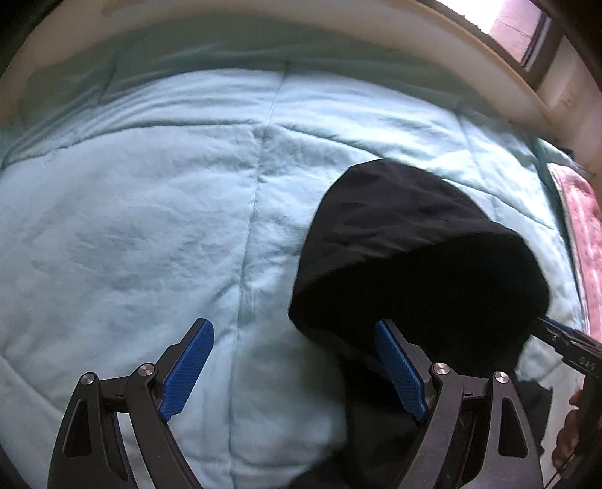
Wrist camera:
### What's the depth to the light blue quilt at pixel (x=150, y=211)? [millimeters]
178 mm

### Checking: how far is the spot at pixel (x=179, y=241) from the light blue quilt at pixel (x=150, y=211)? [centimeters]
5 cm

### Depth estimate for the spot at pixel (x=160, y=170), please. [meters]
0.20 m

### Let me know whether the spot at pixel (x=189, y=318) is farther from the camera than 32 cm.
no

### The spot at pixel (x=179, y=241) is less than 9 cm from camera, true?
no

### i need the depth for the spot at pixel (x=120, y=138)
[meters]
0.21 m

